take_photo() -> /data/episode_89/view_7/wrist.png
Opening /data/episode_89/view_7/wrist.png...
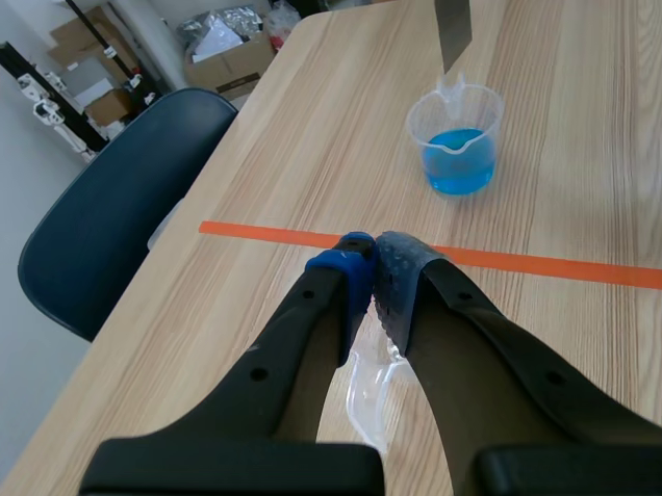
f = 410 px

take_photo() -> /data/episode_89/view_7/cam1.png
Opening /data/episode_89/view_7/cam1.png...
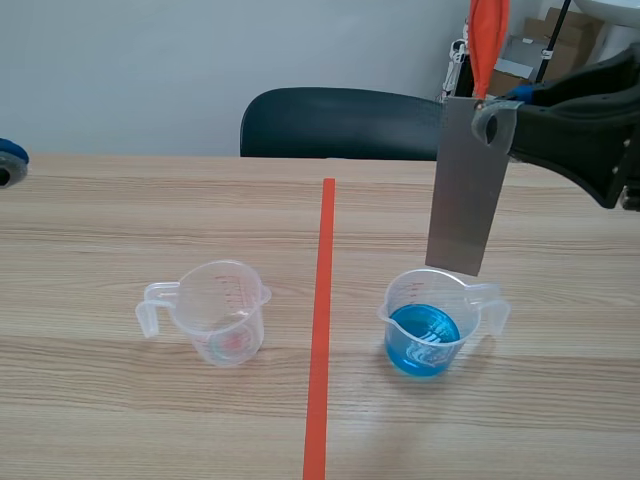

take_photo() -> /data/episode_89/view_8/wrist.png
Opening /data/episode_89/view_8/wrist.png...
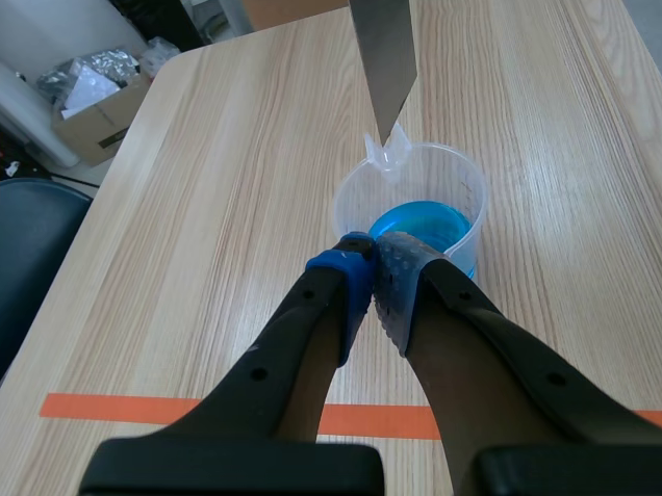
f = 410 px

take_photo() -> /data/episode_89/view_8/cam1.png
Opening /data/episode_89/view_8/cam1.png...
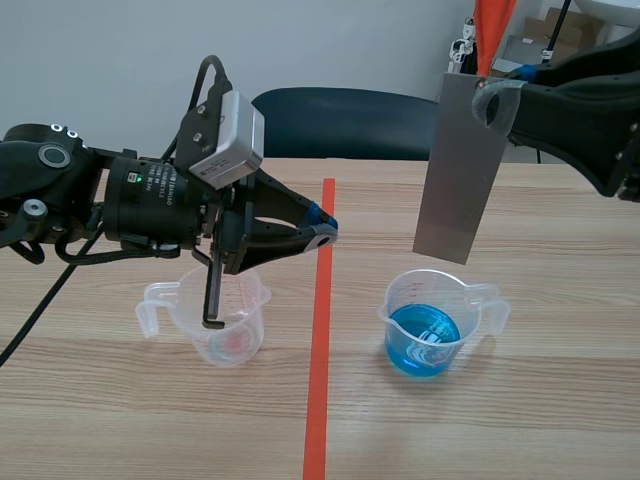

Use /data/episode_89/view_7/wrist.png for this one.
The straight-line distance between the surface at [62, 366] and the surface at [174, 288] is 1304mm.
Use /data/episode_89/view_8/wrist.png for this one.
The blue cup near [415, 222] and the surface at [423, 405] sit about 128mm from each other.
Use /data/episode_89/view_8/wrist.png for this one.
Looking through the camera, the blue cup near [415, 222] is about 303mm away.
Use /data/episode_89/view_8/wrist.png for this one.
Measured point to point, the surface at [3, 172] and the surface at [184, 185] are 1648mm apart.
